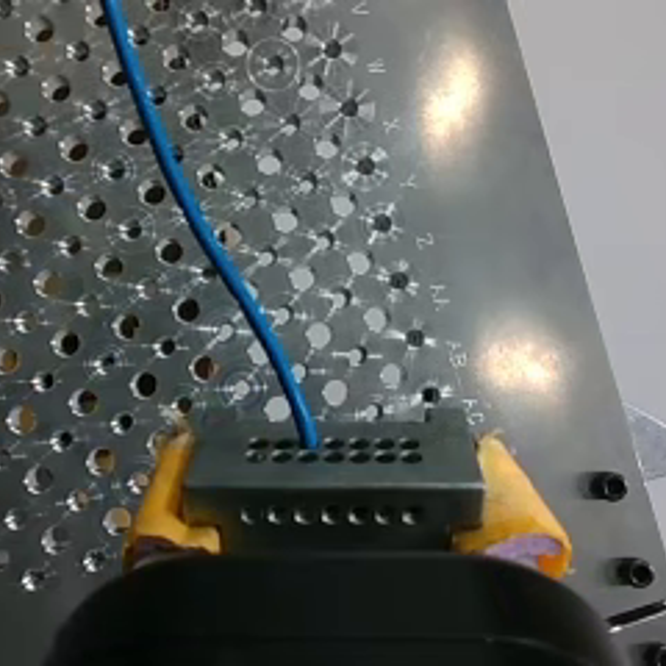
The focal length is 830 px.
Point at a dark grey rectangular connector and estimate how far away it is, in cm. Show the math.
Location: (384, 492)
Endpoints: (186, 482), (481, 478)
Size in the image = sqrt((481 - 186)^2 + (482 - 478)^2) = 295 px
True size: about 4.0 cm
Depth = focal length * true size / size in the image = 830 * 4.0 / 295 = 11.3 cm
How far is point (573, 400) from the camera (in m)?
0.282
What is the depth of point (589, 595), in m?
0.281
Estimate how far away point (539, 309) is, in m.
0.282
